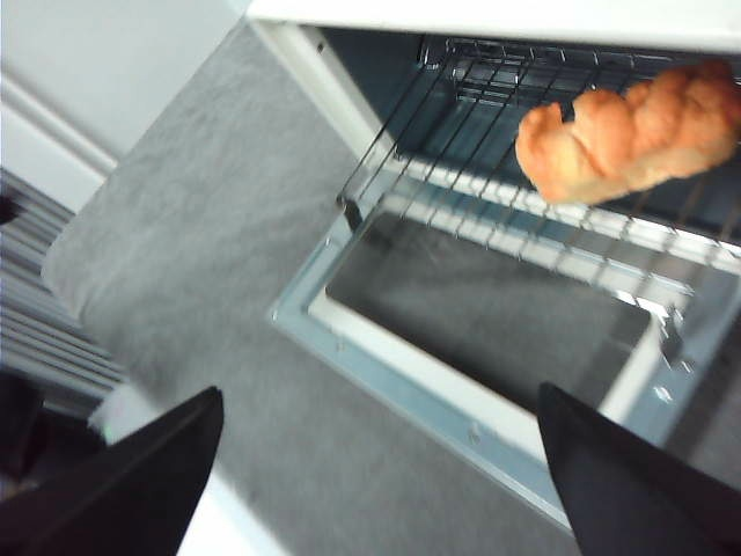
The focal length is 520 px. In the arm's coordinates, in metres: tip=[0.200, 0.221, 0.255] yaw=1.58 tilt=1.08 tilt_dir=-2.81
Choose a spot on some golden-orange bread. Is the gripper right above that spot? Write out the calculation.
Golden-orange bread: at (675, 124)
Where the gripper would land: (590, 549)
Gap right in the image ≈ 0.099 m
Gap up in the image ≈ 0.156 m
Image right, in the arm's axes = (cos(yaw), sin(yaw)) = (cos(1.58), sin(1.58)) = (-0.009, 1.000)
Image up, in the arm's axes = (-sin(yaw), cos(yaw)) = (-1.000, -0.009)
Move = gap right × image right + gap up × image up = 0.099 × (-0.009, 1.000) + 0.156 × (-1.000, -0.009) = (-0.157, 0.098) m
Goal = tip + move = (0.200, 0.221) + (-0.157, 0.098) = (0.043, 0.319) m
Length of the move = √((-0.157)² + 0.098²) = 0.185 m
Lined up (within 0.02 m)? 0.185 ≥ 0.02, so no
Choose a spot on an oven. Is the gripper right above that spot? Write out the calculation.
Oven: at (454, 292)
Where the gripper would land: (590, 549)
Gap right in the image ≈ -0.058 m
Gap up in the image ≈ 0.180 m
Image right, in the arm's axes = (cos(yaw), sin(yaw)) = (cos(1.58), sin(1.58)) = (-0.009, 1.000)
Image up, in the arm's axes = (-sin(yaw), cos(yaw)) = (-1.000, -0.009)
Move = gap right × image right + gap up × image up = -0.058 × (-0.009, 1.000) + 0.180 × (-1.000, -0.009) = (-0.179, -0.060) m
Goal = tip + move = (0.200, 0.221) + (-0.179, -0.060) = (0.021, 0.161) m
Length of the move = √((-0.179)² + (-0.060)²) = 0.189 m
Lined up (within 0.02 m)? 0.189 ≥ 0.02, so no
